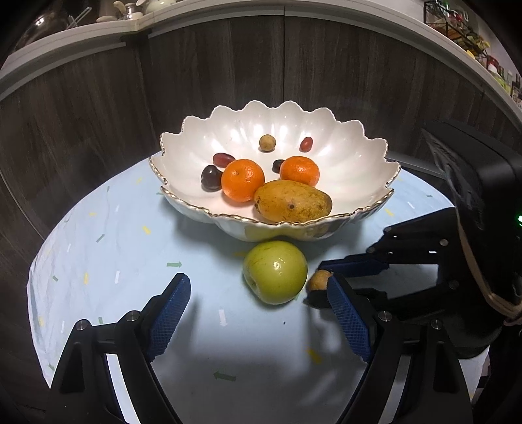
[request] Which has less clearance from the photo's top edge, the mandarin at <243, 179> or the green apple?
[reply] the mandarin
[request] If an ultrasonic sensor beside the lens pinged both, which echo would return first: the yellow-brown mango or the red grape at <306, 143>?
[reply] the yellow-brown mango
[request] Is the sign of range_to(the red grape at <306, 143>) minus range_to(the yellow-brown mango) positive or negative?
[reply] positive
